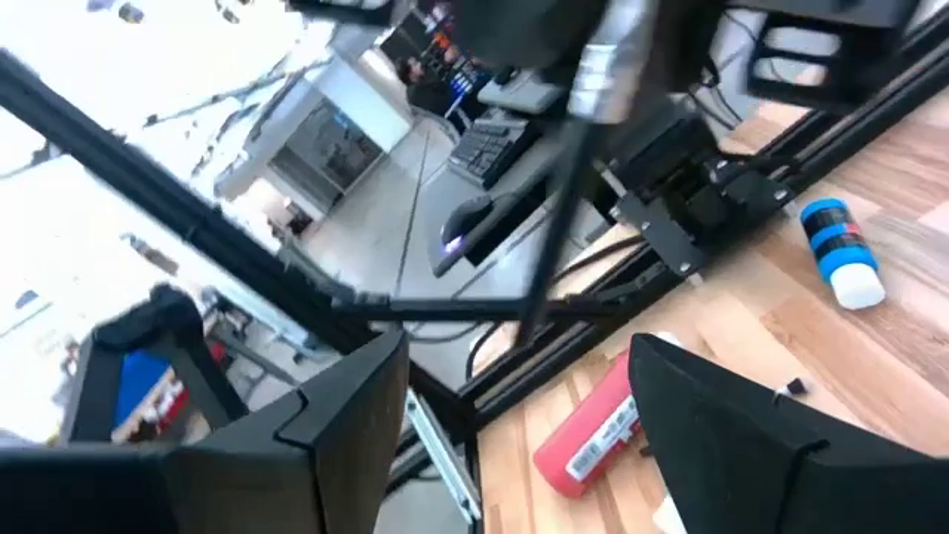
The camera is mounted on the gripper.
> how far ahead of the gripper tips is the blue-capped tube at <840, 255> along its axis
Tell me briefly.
Still 240 millimetres.
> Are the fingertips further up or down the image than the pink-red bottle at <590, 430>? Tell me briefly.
The fingertips are further up in the image.
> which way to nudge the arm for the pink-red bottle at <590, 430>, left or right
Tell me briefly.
From what I can see, right.
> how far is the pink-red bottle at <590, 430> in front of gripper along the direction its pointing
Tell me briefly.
Approx. 233 millimetres.
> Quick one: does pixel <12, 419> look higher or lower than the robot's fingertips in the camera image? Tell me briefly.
In the camera image, pixel <12, 419> appears lower than the robot's fingertips.
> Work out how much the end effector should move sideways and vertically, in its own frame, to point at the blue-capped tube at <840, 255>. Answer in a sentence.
Go 260 millimetres right and 59 millimetres down.
